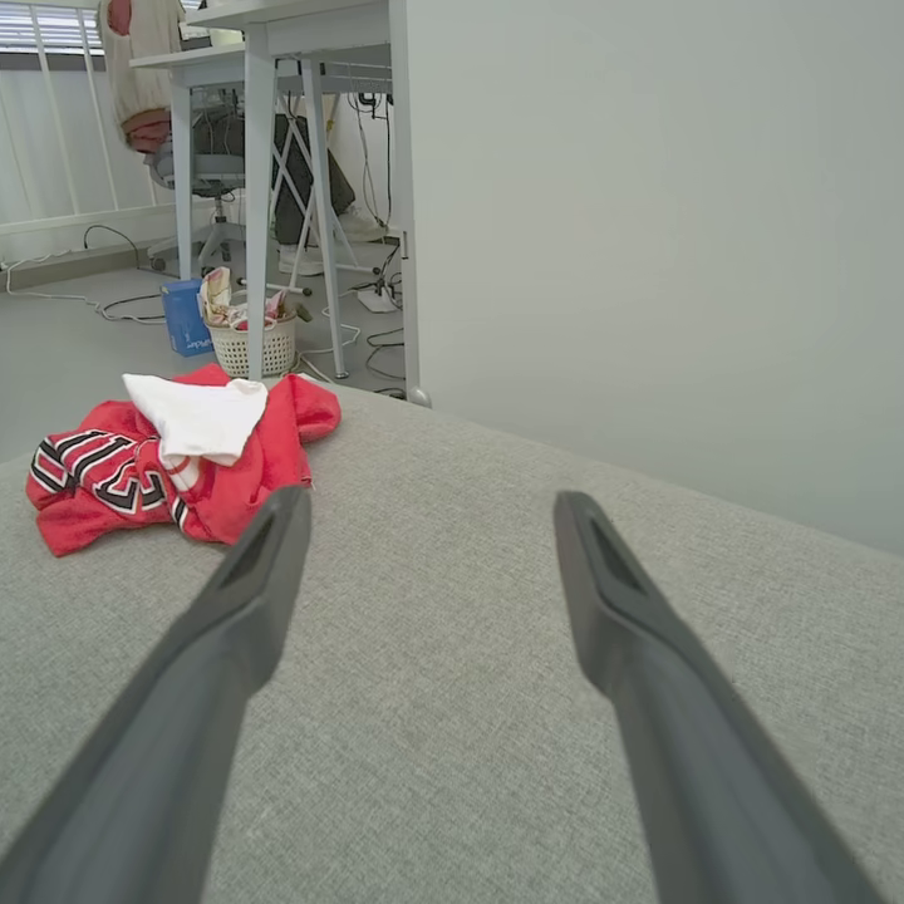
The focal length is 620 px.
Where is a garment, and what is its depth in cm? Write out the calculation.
Location: (101, 485)
Opposite edges: (26, 492), (304, 453)
Span in pixels = sqrt((304 - 26)**2 + (492 - 453)**2) = 281 px
True span ~ 16.5 cm
Distance = focal length * true span / span in pixels = 620 * 16.5 / 281 = 36.4 cm
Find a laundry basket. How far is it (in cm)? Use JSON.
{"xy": [229, 340], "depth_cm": 159.2}
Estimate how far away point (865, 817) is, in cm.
19.8
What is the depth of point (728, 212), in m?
0.512
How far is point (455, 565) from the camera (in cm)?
32.4
